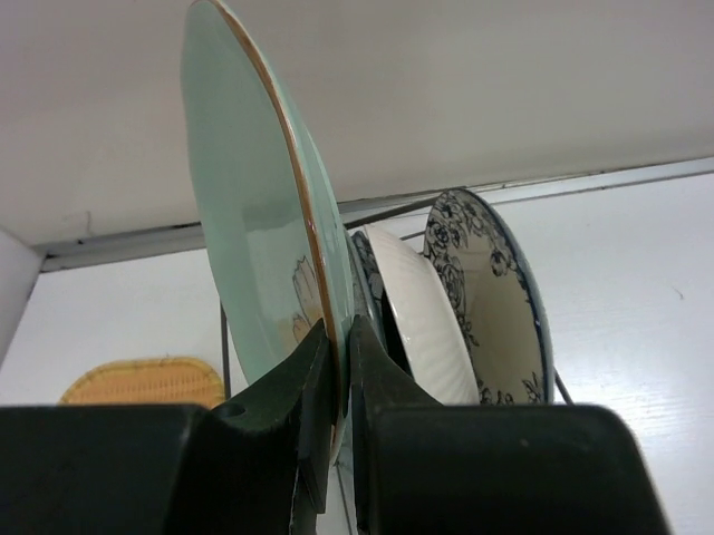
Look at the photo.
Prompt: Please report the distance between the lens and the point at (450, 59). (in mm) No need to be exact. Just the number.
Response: 439

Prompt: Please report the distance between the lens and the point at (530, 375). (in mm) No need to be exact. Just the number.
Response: 291

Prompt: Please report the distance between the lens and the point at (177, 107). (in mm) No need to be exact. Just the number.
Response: 465

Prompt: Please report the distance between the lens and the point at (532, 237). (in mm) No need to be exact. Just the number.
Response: 517

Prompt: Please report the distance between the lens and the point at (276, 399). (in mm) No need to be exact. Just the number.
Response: 81

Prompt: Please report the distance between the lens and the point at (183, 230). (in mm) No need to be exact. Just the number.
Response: 618

